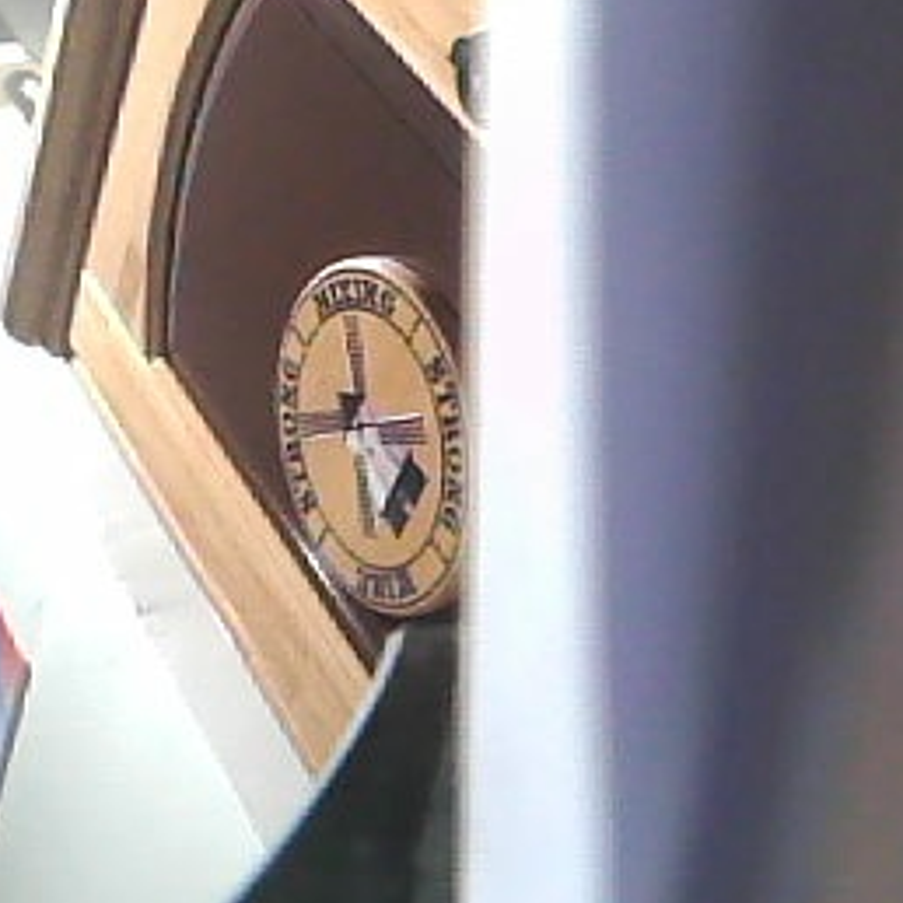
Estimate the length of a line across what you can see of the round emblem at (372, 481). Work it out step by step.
Real size ≈ 15.6 cm
Endpoints: (357, 257), (381, 613)
Size in pixels = √((381 - 357)² + (613 - 257)²) = 357 px
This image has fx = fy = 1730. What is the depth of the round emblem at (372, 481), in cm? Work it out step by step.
Distance = focal length × real size / size in pixels = 1730 × 15.6 / 357 = 75.6 cm
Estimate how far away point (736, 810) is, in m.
0.103
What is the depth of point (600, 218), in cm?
6.8
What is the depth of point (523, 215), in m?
0.069
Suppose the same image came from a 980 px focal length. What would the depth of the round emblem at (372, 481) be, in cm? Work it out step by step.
Distance = focal length × real size / size in pixels = 980 × 15.6 / 357 = 42.8 cm
